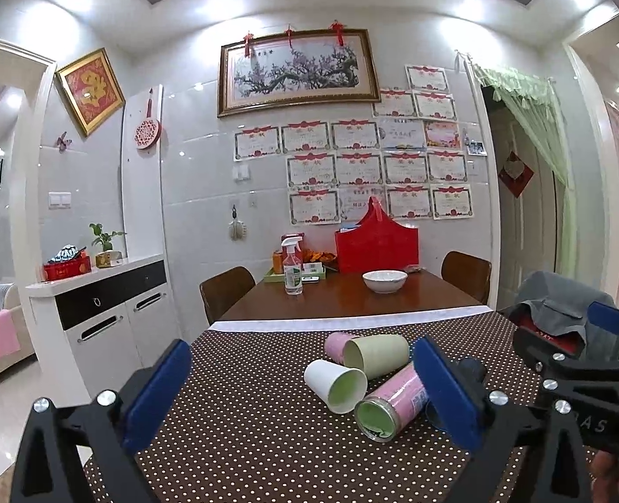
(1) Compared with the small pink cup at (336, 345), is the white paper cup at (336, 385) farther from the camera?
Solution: nope
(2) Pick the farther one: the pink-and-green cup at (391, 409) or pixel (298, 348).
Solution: pixel (298, 348)
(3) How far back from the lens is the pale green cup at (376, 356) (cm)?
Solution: around 42cm
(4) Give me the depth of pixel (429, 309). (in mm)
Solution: around 731mm
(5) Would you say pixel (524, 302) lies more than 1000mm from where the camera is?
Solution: nope
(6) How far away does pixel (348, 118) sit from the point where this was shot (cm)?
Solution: around 142cm
